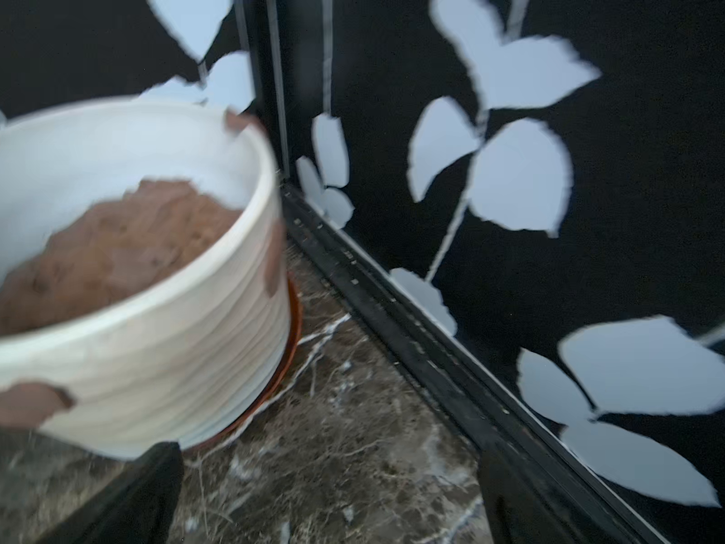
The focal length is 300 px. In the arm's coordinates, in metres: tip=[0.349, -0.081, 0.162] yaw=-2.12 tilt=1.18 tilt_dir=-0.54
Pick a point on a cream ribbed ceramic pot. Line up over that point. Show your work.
Cream ribbed ceramic pot: pixel (165, 363)
Going straight down, the gripper lands at: (329, 517)
Error right in the picture ~ -0.074 m
Error up in the picture ~ 0.038 m
Picture right, in the arm's axes = (cos(yaw), sin(yaw)) = (cos(-2.12), sin(-2.12)) = (-0.522, -0.853)
Picture up, in the arm's axes = (-sin(yaw), cos(yaw)) = (0.853, -0.522)
Move = error right * picture right + error up * picture up = -0.074 * (-0.522, -0.853) + 0.038 * (0.853, -0.522) = (0.071, 0.043) m
New position = tip + move = (0.349, -0.081) + (0.071, 0.043) = (0.420, -0.038) m
Length of the move = sqrt(0.071**2 + 0.043**2) = 0.083 m
Lined up already (within 0.02 m)? 0.083 >= 0.02, so no
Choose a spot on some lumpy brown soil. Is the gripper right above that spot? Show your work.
Lumpy brown soil: pixel (137, 236)
Going straight down, the gripper lands at: (329, 517)
Error right in the picture ~ -0.136 m
Error up in the picture ~ 0.137 m
Picture right, in the arm's axes = (cos(yaw), sin(yaw)) = (cos(-2.12), sin(-2.12)) = (-0.522, -0.853)
Picture up, in the arm's axes = (-sin(yaw), cos(yaw)) = (0.853, -0.522)
Move = error right * picture right + error up * picture up = -0.136 * (-0.522, -0.853) + 0.137 * (0.853, -0.522) = (0.188, 0.044) m
New position = tip + move = (0.349, -0.081) + (0.188, 0.044) = (0.537, -0.037) m
Length of the move = sqrt(0.188**2 + 0.044**2) = 0.193 m
Lined up (within 0.02 m)? 0.193 >= 0.02, so no
